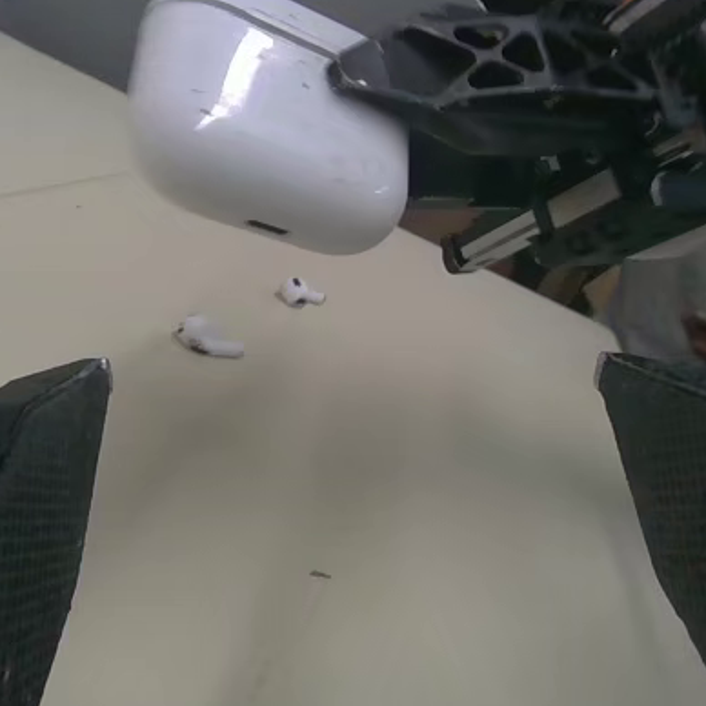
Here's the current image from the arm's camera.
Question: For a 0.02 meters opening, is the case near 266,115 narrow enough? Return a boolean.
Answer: false

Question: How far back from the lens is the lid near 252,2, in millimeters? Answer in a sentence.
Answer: The lid near 252,2 sits 121 millimeters from the camera.

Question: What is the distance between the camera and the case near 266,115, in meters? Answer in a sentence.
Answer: The case near 266,115 is at a depth of 0.113 meters.

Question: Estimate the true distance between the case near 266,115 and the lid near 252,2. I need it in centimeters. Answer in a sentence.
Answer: The distance from the case near 266,115 to the lid near 252,2 is 2.3 centimeters.

